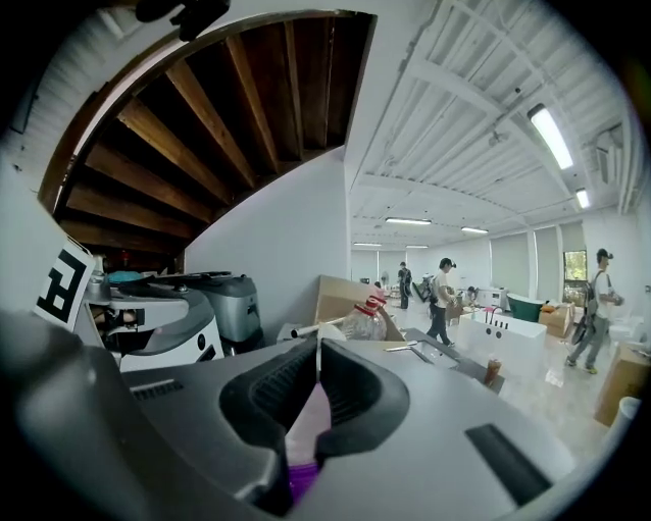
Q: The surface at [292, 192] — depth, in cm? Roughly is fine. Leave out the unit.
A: 141
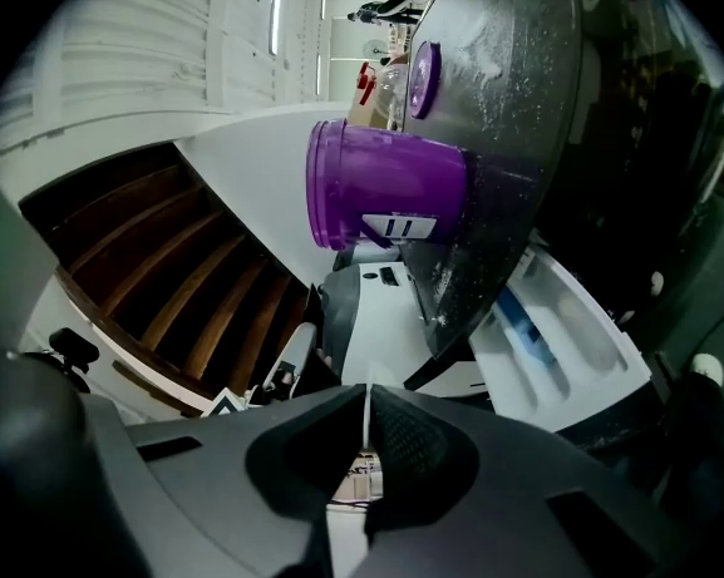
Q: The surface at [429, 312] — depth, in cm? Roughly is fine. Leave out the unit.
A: 28
